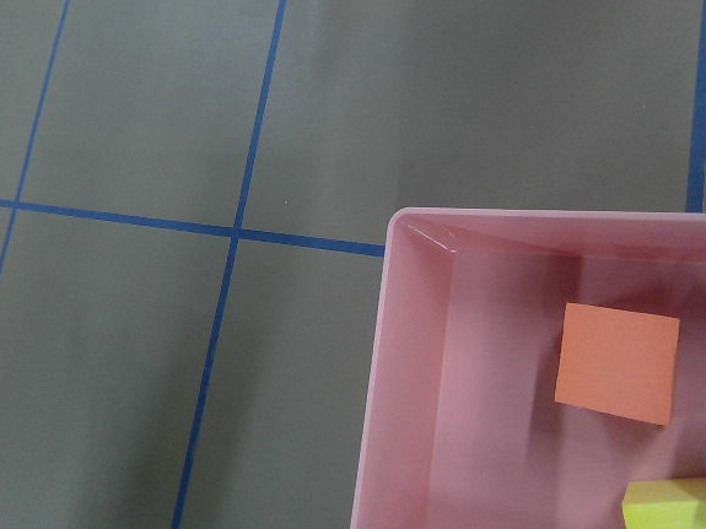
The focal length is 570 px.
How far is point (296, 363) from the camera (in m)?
0.52
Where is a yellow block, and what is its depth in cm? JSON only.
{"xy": [663, 503], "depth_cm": 32.2}
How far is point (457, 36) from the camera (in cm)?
50.2
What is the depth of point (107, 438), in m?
0.61
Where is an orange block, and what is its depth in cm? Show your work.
Pixel: (618, 360)
Edge pixels: (611, 412), (625, 311)
Size in pixels = sqrt((625 - 611)^2 + (412 - 311)^2) = 102 px
Actual size: about 6.1 cm
Depth = focal length * actual size / size in pixels = 570 * 6.1 / 102 = 34.1 cm
